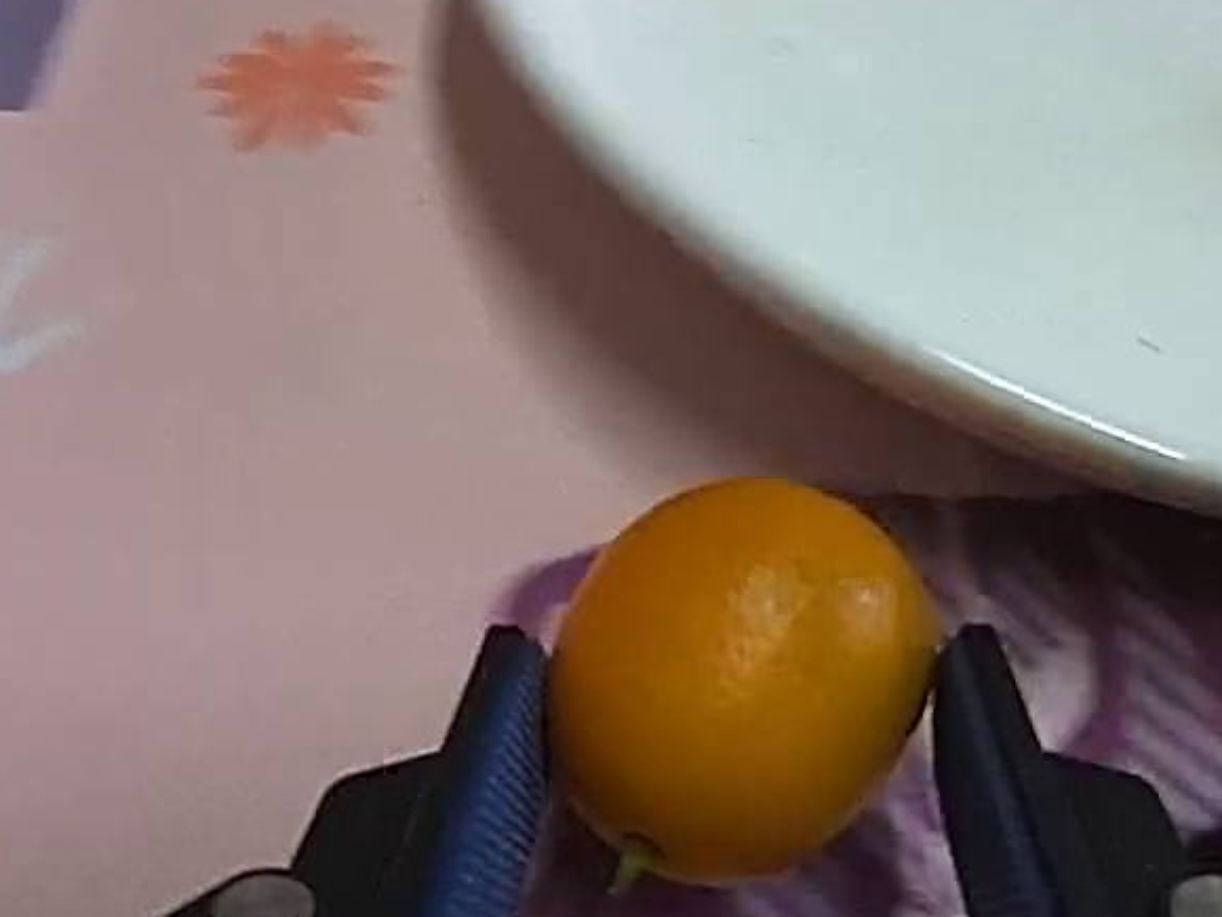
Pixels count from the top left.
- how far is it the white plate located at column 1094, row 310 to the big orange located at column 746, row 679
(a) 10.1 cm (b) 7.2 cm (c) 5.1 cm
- a
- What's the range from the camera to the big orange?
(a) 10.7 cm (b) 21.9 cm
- a
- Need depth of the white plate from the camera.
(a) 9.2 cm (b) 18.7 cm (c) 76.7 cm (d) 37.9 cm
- b
